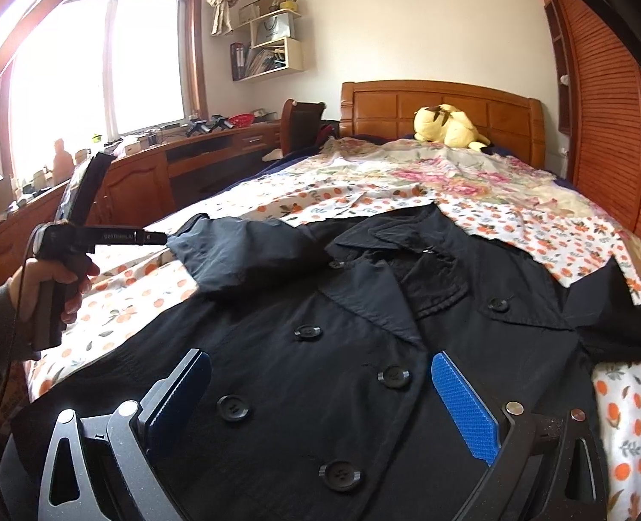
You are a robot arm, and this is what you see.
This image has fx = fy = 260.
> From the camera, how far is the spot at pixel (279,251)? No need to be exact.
Roughly 0.4 metres
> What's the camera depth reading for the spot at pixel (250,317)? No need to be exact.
Roughly 0.3 metres
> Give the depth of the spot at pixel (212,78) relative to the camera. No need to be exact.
Roughly 1.6 metres
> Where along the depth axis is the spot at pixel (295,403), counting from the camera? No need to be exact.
Roughly 0.2 metres
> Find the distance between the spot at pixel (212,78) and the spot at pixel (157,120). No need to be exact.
Roughly 0.5 metres
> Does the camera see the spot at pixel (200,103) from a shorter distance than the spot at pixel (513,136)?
Nope
